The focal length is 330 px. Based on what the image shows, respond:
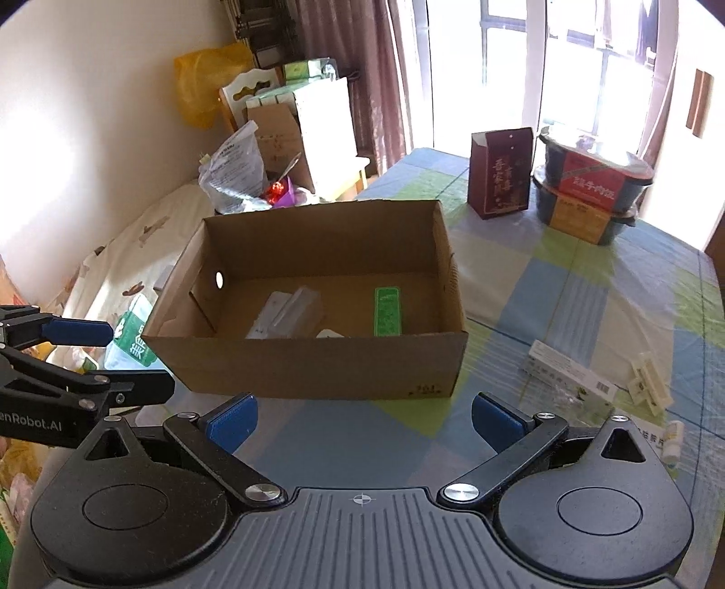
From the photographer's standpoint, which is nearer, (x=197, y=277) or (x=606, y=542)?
(x=606, y=542)

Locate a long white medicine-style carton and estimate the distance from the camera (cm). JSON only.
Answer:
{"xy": [571, 371], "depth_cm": 33.2}

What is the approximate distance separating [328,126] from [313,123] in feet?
0.37

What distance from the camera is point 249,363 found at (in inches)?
12.95

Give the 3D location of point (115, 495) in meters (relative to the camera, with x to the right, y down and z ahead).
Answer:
(-0.048, 0.036, 0.046)

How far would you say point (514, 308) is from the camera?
0.44 meters

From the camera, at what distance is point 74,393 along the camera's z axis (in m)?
0.10

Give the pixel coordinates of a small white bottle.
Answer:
[672, 442]

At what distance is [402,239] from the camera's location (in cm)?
46.0

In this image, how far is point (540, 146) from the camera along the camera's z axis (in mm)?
493

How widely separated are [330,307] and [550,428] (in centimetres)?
41.6

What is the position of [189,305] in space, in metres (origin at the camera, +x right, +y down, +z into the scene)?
(-0.225, -0.010, 0.405)

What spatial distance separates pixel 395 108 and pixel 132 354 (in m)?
1.54

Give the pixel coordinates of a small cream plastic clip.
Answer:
(650, 383)

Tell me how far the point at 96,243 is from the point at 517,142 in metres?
1.68

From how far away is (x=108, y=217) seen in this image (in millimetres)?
1215

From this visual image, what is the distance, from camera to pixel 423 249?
1.544 ft

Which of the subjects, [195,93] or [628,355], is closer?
[628,355]

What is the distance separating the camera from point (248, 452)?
35.3cm

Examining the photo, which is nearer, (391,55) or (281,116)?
(281,116)
